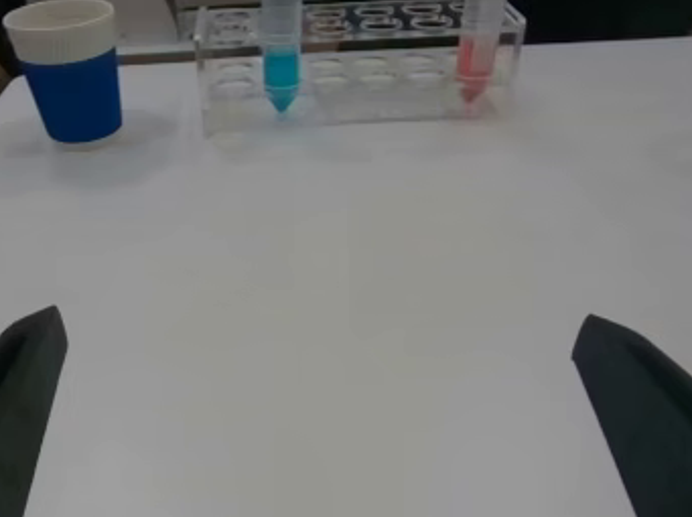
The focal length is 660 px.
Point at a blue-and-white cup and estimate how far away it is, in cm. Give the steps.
Position in the image: (86, 90)
Edge pixels: (26, 75), (117, 66)
Size in the image = √((117 - 26)² + (75 - 66)²) = 91 px
Actual size ≈ 6.4 cm
Distance = focal length × actual size / size in the image = 660 × 6.4 / 91 = 46.4 cm
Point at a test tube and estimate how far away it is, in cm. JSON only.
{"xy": [479, 65], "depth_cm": 49.0}
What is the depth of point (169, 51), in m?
1.968
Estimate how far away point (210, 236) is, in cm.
40.7
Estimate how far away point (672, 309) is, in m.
0.336
